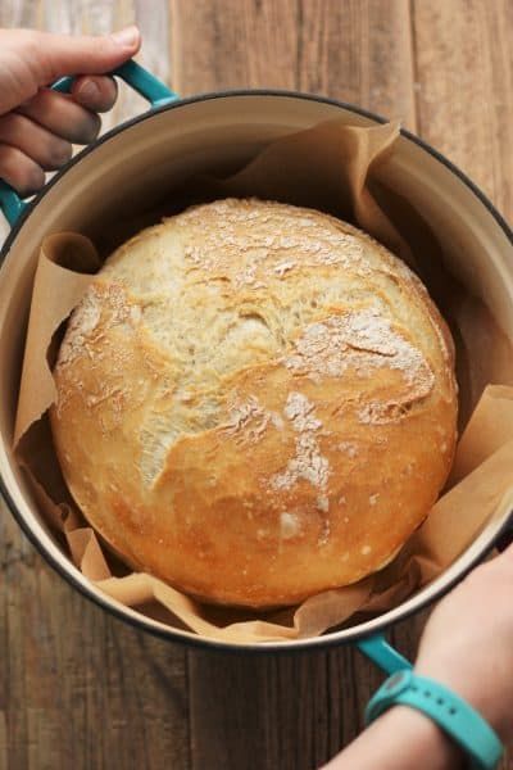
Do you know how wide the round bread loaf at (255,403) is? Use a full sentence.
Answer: Measured across, the round bread loaf at (255,403) comes to 0.210 m.
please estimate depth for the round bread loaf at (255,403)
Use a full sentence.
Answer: Measured from the camera, the round bread loaf at (255,403) is 0.750 m away.
